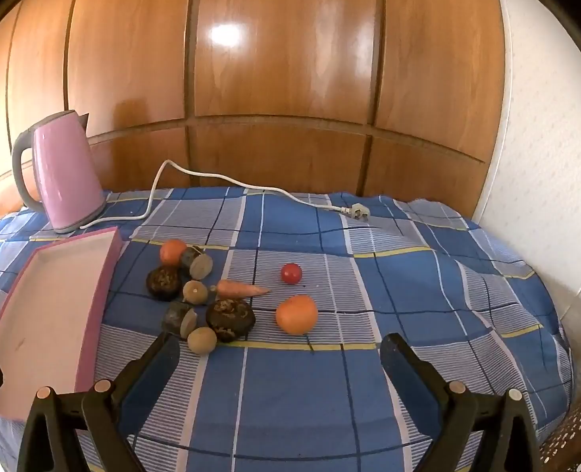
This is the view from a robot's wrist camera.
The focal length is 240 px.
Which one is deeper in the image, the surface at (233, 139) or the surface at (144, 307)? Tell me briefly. The surface at (233, 139) is the more distant one.
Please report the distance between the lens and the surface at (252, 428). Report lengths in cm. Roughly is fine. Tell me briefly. Around 14 cm.
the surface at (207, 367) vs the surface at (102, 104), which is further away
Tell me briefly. My answer is the surface at (102, 104).
